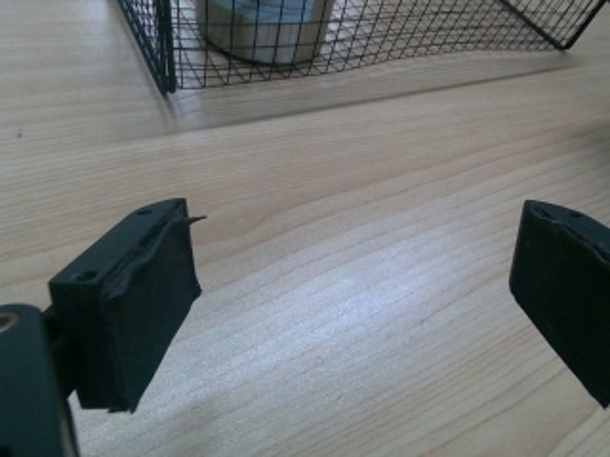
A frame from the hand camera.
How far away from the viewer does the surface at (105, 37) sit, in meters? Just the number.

0.255

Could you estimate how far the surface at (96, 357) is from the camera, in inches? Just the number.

2.8

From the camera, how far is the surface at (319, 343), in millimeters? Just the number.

164

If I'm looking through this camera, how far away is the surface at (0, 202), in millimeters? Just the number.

177

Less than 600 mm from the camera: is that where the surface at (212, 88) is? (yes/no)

Yes

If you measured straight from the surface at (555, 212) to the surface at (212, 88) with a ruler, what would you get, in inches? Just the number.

8.1

